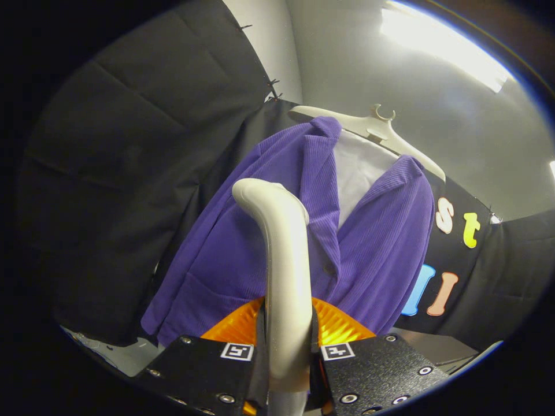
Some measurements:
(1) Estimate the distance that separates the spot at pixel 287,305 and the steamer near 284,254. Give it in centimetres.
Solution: 3.8 cm
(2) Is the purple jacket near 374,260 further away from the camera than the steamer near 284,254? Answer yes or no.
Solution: Yes
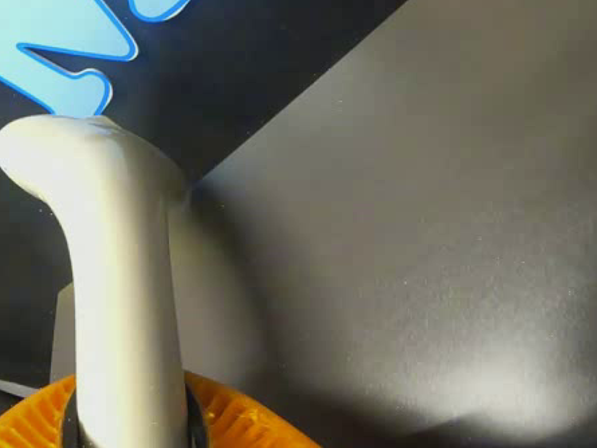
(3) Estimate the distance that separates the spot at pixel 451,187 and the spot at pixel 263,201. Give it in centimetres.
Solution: 9.4 cm
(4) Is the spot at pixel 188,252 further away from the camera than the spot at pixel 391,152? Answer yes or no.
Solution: Yes
